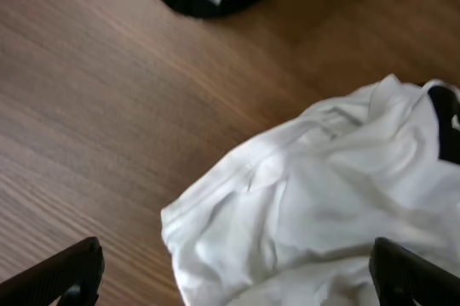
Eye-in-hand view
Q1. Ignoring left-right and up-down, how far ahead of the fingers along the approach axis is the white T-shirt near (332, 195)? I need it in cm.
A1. Approximately 9.2 cm.

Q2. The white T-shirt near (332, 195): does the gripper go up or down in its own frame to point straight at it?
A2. Down.

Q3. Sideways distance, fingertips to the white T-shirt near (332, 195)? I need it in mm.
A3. Right by 67 mm.

